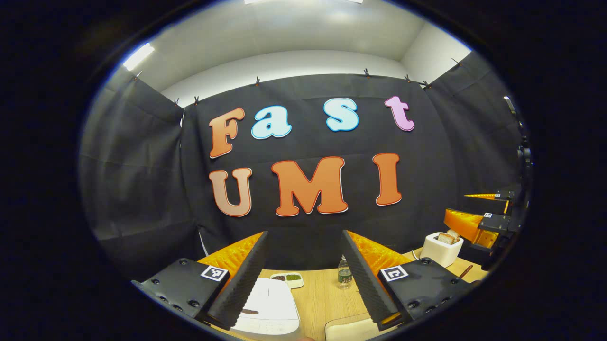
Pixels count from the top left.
<question>What is the true 3D distance from the spot at pixel [196, 228] to the spot at pixel [232, 214]? Answer in inches. A rough figure will do.</question>
<answer>They're about 15 in apart.</answer>
<question>What is the true 3D distance from the spot at pixel [313, 246] to the spot at pixel [234, 219]? Answer in inches. A rough figure will do.</question>
<answer>They're about 19 in apart.</answer>
<question>What is the true 3D distance from the spot at pixel [383, 113] to the spot at pixel [347, 104]? Answer in inches. A rough figure will do.</question>
<answer>They're about 8 in apart.</answer>
<question>what depth is the spot at pixel [243, 276] at
Answer in inches. A rough figure will do.</question>
<answer>About 3 in from the camera.</answer>
<question>If you measured from the camera, would the spot at pixel [313, 246] or the spot at pixel [234, 219] be closer?</question>
<answer>The spot at pixel [313, 246] is closest.</answer>
<question>how far away is the spot at pixel [383, 113] from the camera in this shot
Answer in inches. A rough figure will do.</question>
<answer>Looks like 26 in.</answer>
<question>Estimate the camera's range to the spot at pixel [196, 228]. Answer in inches. A rough figure will do.</question>
<answer>The depth is 31 in.</answer>
<question>What distance is the spot at pixel [347, 104] from the camera at? Answer in inches. A rough figure will do.</question>
<answer>The depth is 28 in.</answer>
